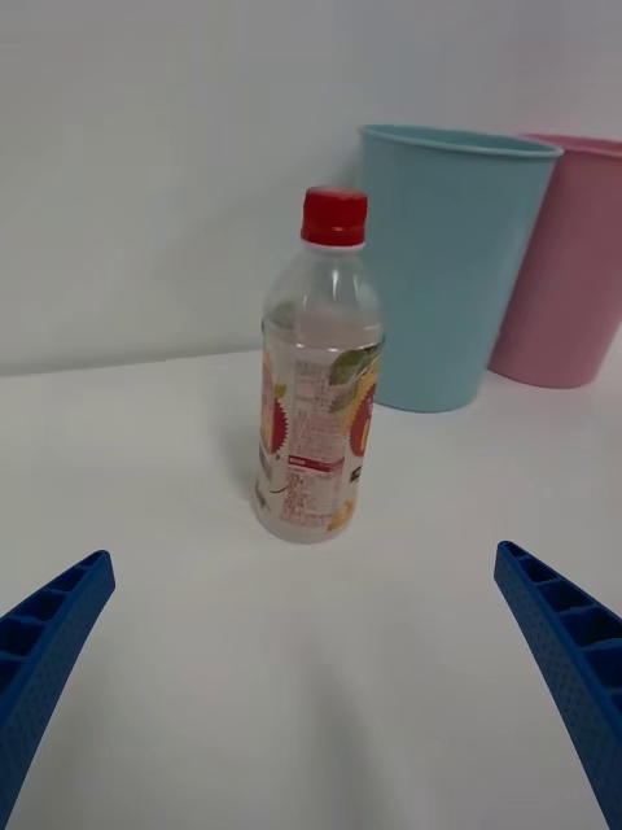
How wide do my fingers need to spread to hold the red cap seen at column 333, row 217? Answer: 3.0 centimeters.
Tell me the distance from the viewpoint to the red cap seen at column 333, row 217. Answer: 23.7 centimeters.
